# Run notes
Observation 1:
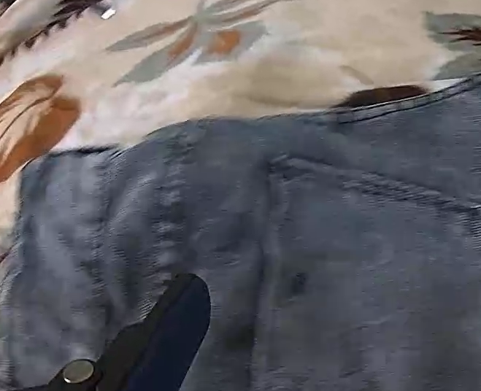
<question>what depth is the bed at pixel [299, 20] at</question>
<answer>Around 0.320 m</answer>
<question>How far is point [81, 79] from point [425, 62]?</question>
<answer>Around 0.277 m</answer>
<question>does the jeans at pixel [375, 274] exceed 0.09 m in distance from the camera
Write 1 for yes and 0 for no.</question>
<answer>1</answer>
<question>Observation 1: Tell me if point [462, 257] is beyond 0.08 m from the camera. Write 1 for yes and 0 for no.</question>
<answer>1</answer>
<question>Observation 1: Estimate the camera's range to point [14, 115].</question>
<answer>Around 0.345 m</answer>
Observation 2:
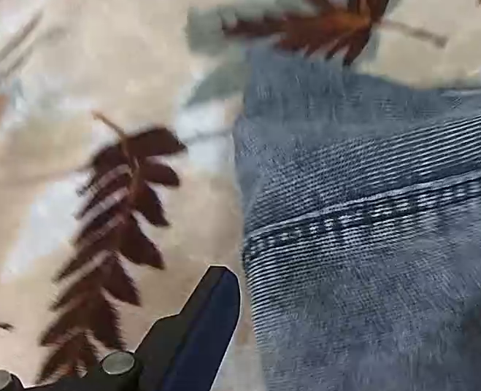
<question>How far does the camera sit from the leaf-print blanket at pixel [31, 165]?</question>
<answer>Around 0.246 m</answer>
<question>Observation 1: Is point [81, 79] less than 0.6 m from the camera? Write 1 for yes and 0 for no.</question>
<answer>1</answer>
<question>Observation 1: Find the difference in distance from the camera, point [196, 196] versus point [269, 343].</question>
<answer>Around 0.037 m</answer>
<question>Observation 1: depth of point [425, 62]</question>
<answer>Around 0.272 m</answer>
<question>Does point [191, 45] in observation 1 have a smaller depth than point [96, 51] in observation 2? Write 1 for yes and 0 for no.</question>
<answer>0</answer>
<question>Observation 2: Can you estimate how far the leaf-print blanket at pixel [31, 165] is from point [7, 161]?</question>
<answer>Around 0.019 m</answer>
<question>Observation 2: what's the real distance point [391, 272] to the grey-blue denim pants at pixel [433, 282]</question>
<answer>Around 0.014 m</answer>
